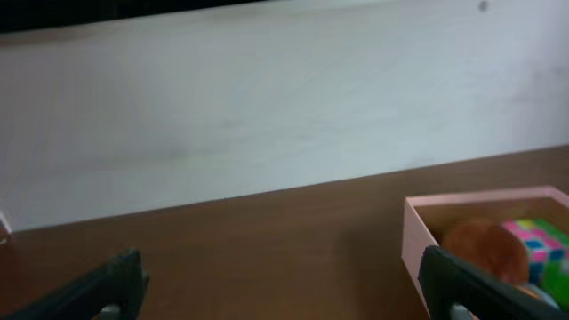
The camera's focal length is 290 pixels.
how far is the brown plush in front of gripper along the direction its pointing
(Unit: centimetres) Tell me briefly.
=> Something like 18.2 cm.
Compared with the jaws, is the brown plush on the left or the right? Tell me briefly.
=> right
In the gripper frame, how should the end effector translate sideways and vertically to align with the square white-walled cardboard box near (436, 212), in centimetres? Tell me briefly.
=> Move 20.6 cm right and 16.4 cm down.
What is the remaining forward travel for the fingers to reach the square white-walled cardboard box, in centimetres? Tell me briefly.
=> About 25.2 cm.
